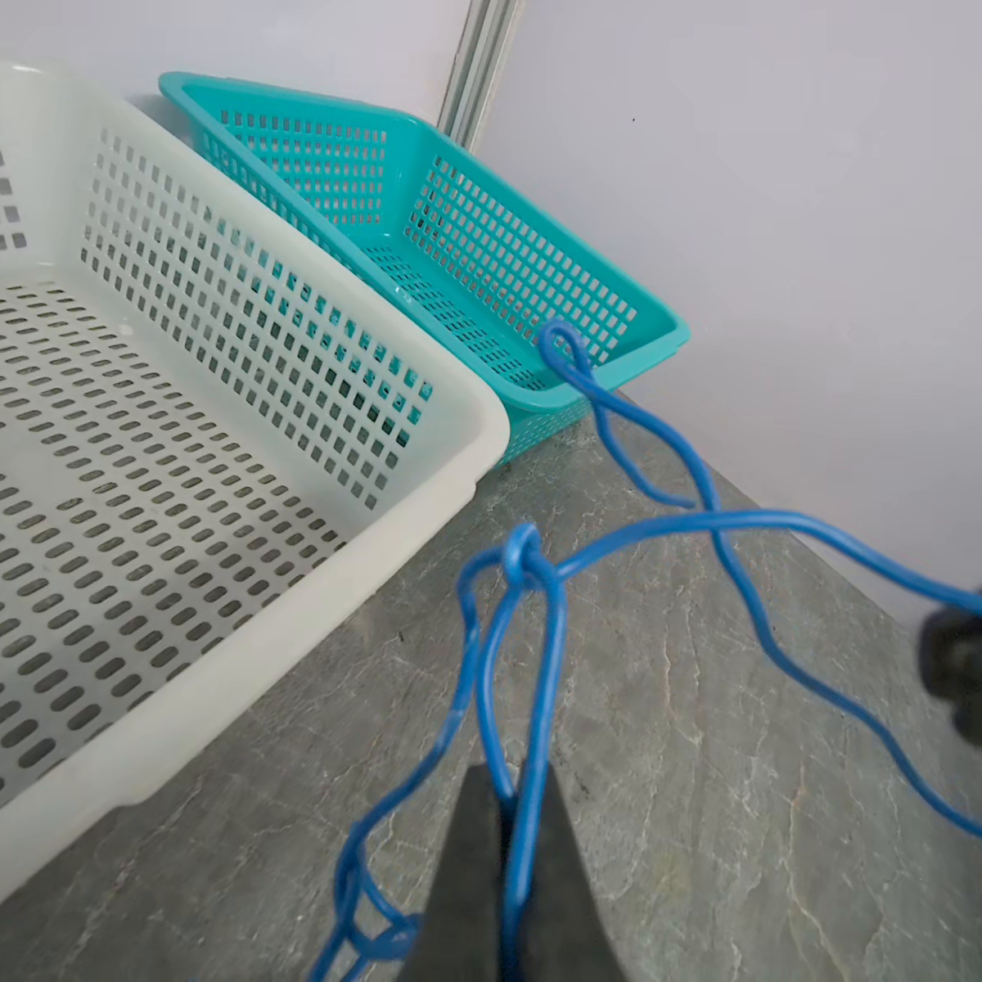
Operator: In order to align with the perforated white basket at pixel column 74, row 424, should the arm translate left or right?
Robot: left
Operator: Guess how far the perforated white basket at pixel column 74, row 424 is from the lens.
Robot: approx. 28.1 centimeters
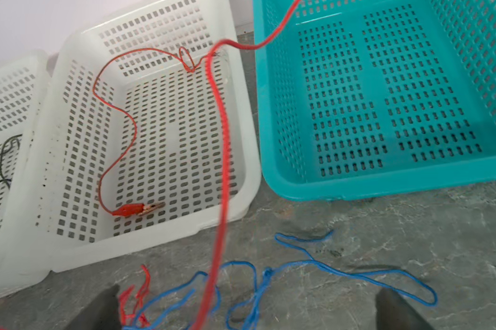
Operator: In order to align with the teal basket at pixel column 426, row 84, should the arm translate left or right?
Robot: right
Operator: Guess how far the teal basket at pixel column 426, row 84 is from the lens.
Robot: approx. 38.8 centimeters
